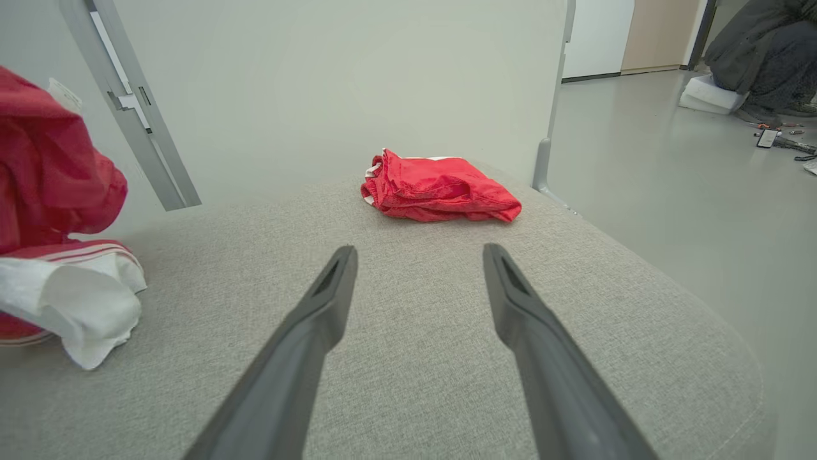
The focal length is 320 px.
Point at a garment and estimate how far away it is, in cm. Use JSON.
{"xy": [421, 189], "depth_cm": 32.4}
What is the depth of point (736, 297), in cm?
73.4
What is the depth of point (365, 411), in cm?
18.8
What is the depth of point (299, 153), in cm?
73.6
